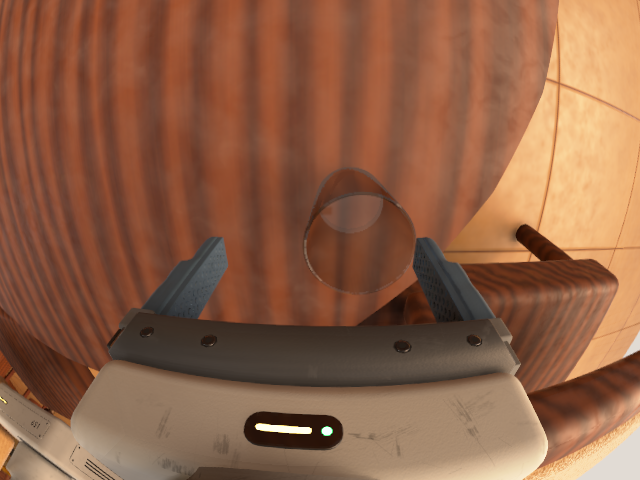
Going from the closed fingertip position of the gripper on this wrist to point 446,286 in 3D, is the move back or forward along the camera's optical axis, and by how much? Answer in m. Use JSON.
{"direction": "back", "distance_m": 0.051}

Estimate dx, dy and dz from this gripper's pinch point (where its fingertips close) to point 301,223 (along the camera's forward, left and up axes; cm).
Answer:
(11.6, 1.7, 2.3)

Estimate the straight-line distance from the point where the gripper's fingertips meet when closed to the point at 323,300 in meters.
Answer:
0.167

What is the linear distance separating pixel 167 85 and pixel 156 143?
60 millimetres

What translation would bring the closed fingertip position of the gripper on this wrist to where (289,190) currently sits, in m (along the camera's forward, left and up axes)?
(0.103, 0.028, 0.053)

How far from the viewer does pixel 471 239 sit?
0.845 metres

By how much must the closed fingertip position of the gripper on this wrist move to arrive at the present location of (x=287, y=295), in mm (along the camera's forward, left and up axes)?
(154, 36, -55)

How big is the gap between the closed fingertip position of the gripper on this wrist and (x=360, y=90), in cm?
15.4

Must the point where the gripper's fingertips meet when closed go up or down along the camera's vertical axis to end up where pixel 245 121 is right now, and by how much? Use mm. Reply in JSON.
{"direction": "up", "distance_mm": 114}

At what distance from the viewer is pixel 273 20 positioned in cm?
19.9

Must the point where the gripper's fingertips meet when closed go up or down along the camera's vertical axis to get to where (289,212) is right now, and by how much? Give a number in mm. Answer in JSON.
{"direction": "up", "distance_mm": 34}

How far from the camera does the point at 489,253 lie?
86.4 cm

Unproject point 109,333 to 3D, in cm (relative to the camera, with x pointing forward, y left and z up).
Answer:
(37.2, 34.9, -15.5)

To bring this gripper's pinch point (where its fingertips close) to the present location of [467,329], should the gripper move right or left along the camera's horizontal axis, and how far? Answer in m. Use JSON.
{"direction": "right", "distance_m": 0.042}

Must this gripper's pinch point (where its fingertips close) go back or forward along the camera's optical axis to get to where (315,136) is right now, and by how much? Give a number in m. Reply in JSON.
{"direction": "forward", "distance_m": 0.081}

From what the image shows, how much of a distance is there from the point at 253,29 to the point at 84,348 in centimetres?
59.9

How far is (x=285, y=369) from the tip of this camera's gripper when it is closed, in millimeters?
105

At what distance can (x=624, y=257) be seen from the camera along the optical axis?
85.2 cm

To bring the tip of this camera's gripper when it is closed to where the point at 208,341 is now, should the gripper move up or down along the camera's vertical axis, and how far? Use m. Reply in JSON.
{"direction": "down", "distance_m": 0.020}

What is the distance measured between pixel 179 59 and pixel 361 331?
0.278 meters
